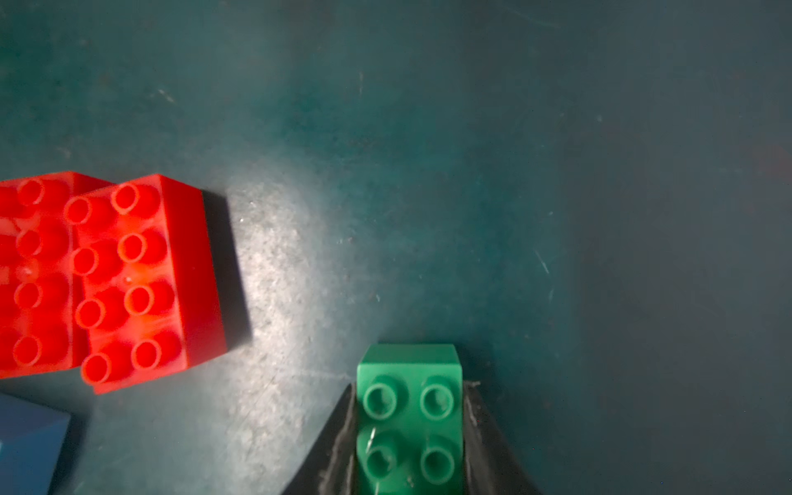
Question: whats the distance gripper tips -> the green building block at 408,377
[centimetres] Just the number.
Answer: 2.2

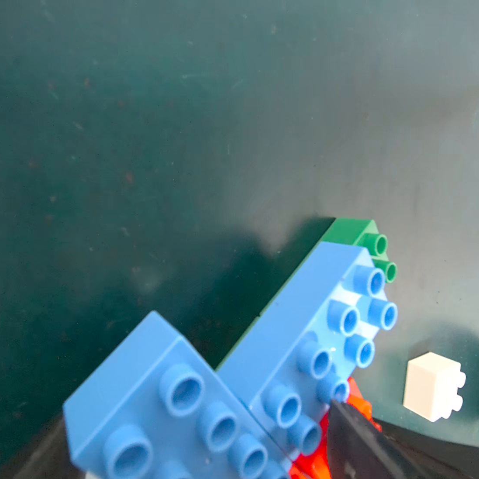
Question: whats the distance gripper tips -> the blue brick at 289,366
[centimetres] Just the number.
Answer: 3.1

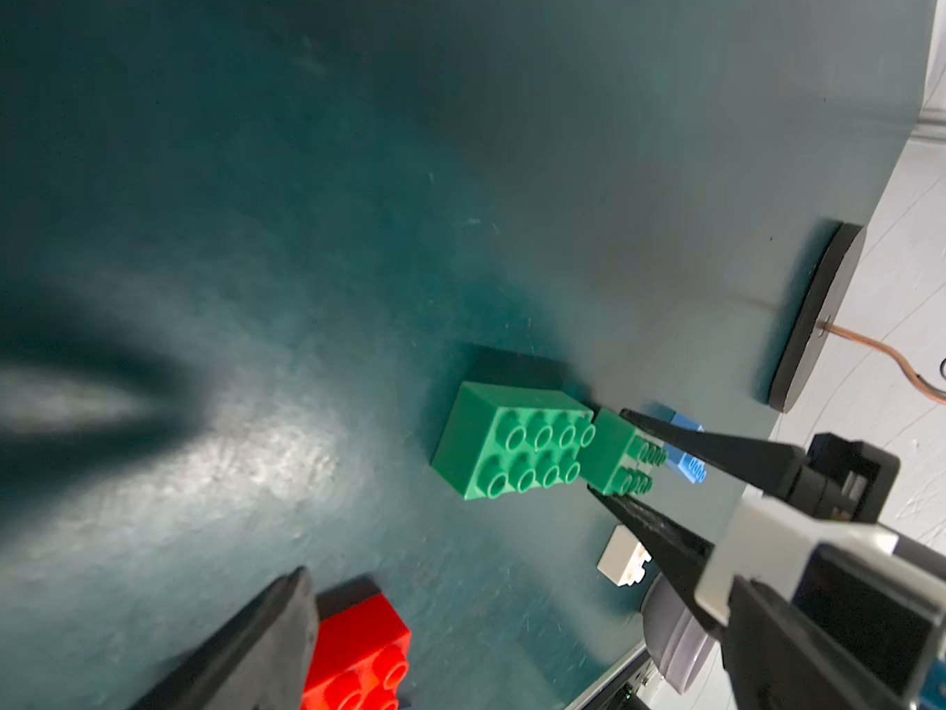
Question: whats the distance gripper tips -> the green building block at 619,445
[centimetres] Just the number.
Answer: 11.2

